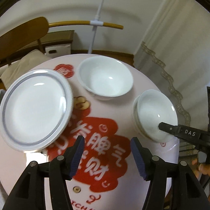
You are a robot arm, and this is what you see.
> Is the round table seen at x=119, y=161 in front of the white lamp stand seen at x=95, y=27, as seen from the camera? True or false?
True
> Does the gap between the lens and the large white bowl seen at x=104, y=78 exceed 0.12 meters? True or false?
True
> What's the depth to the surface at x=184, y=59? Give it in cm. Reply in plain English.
Seen from the camera, the surface at x=184, y=59 lies at a depth of 66.4 centimeters.
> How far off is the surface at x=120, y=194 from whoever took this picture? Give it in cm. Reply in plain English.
From where the picture was taken, the surface at x=120, y=194 is about 18.3 centimeters away.
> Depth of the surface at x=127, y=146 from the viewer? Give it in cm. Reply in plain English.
Relative to the camera, the surface at x=127, y=146 sits at a depth of 23.9 centimeters.
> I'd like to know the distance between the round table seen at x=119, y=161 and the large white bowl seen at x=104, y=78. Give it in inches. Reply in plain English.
The distance separating the round table seen at x=119, y=161 and the large white bowl seen at x=104, y=78 is roughly 8.8 inches.
